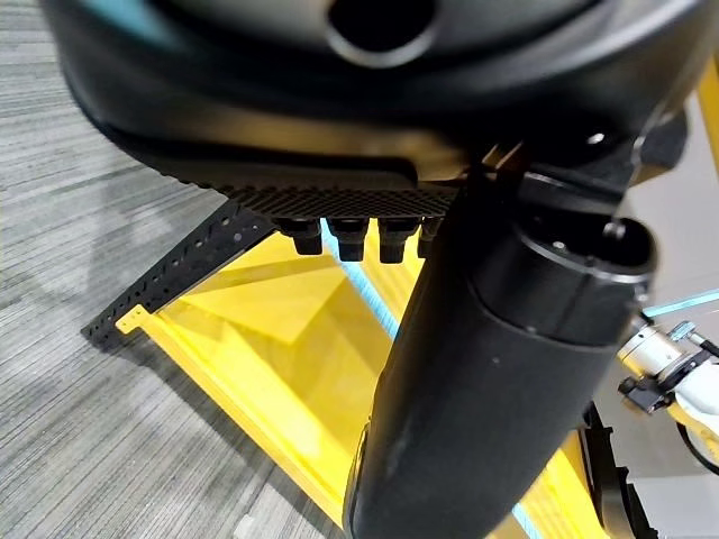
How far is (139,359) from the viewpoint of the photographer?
60.5cm

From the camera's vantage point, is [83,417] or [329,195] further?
[83,417]

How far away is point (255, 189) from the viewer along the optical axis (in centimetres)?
6.3

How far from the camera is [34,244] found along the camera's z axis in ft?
1.785

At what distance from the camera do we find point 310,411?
0.638m

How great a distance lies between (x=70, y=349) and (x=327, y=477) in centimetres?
47.3

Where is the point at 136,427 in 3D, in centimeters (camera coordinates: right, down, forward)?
(-39.8, 23.7, 56.6)

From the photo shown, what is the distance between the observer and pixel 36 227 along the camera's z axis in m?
0.554

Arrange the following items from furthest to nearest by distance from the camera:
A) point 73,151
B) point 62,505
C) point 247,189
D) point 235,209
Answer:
point 73,151 > point 62,505 > point 235,209 > point 247,189

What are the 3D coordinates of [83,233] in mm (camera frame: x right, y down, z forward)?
(-530, -93, 615)

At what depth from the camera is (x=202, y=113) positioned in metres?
0.045

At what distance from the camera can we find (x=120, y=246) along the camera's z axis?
0.656 meters

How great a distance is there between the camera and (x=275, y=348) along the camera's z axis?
0.630 meters

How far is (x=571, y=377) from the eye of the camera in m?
0.051

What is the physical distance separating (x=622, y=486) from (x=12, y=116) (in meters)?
1.275

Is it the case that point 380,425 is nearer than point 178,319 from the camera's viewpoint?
Yes

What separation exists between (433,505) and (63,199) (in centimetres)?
80.6

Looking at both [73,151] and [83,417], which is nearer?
[83,417]

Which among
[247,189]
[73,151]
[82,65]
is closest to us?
[82,65]

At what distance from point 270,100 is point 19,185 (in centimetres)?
78.1

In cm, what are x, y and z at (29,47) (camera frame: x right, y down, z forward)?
(-68.2, -46.6, 64.4)

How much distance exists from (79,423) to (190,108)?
67.3 centimetres

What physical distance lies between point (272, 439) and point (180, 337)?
22.1 cm
